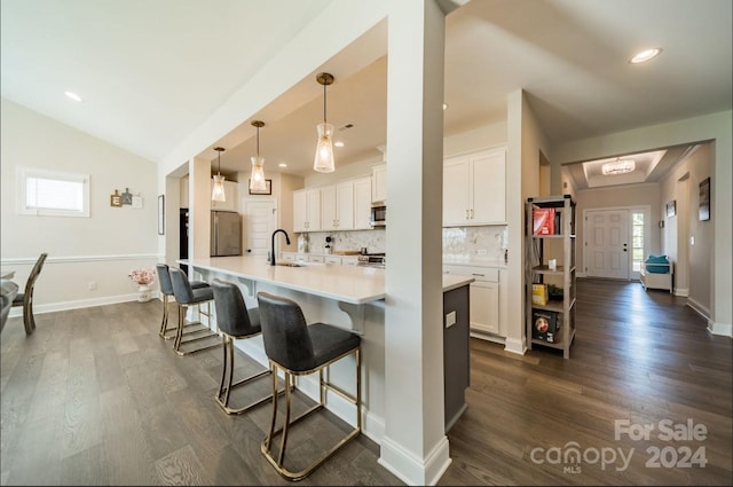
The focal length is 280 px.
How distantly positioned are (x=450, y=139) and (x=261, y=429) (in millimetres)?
3927

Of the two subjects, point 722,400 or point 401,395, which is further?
point 722,400

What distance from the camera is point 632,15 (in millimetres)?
1770

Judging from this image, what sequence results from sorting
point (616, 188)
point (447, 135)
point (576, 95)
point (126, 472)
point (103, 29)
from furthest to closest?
1. point (616, 188)
2. point (447, 135)
3. point (576, 95)
4. point (103, 29)
5. point (126, 472)

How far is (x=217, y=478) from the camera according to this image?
133 centimetres

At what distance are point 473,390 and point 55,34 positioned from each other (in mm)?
4688

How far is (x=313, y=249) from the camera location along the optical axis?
242 inches

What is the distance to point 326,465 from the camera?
4.62 ft

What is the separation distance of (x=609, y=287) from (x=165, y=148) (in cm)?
945

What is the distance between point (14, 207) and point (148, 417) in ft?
14.8

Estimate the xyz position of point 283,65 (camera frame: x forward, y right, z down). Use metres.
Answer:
(2.10, -0.63, -1.35)

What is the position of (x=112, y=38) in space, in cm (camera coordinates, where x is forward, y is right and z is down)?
(238, -218, -176)

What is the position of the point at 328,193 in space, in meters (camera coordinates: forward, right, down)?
(5.35, -0.74, -0.98)

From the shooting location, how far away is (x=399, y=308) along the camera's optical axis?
1.36 m

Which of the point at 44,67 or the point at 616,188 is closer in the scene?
the point at 44,67

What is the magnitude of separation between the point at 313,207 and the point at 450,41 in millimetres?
4054

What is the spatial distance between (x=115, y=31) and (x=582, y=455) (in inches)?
174

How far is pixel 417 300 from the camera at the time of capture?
1.29 metres

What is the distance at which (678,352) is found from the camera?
2.71m

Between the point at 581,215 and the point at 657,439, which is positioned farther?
the point at 581,215

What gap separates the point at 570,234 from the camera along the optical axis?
2.75 m

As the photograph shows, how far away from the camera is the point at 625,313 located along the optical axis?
4.12 metres

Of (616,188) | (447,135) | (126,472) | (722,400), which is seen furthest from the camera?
(616,188)
